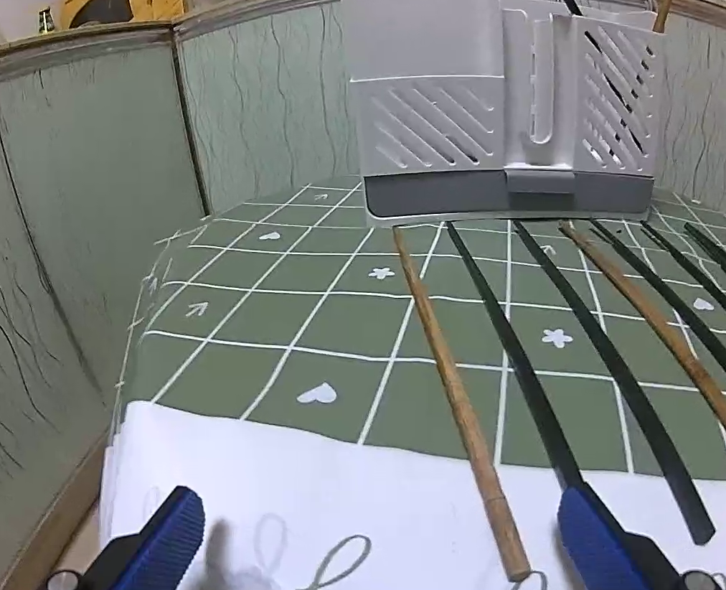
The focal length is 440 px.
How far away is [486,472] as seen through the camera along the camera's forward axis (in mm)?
130

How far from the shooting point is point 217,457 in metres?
0.146

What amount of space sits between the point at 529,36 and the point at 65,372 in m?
0.744

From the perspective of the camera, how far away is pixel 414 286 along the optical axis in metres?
0.238

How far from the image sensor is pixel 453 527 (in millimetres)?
114

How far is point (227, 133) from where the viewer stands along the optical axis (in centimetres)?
84.8

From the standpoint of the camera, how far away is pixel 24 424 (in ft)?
1.651

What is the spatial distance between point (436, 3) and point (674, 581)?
1.072 feet

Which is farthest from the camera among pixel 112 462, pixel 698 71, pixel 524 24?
pixel 698 71

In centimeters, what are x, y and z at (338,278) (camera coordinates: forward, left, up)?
(25.7, 1.4, 1.0)

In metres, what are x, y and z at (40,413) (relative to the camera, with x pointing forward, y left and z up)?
(0.537, 0.507, -0.157)

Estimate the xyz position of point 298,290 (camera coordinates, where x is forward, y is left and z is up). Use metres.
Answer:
(0.251, 0.037, 0.003)

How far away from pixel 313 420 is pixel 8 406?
1.974 feet

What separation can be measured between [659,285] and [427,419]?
0.174 m

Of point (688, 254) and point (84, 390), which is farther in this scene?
point (84, 390)

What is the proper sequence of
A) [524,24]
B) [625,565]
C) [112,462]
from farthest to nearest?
1. [524,24]
2. [112,462]
3. [625,565]

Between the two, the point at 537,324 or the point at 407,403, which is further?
the point at 537,324

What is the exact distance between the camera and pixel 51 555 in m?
0.501

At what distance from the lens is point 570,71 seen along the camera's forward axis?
0.261 meters

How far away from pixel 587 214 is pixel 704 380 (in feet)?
0.629

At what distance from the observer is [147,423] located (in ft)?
0.547

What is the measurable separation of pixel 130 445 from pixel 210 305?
0.104 m

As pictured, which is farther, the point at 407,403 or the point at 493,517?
the point at 407,403
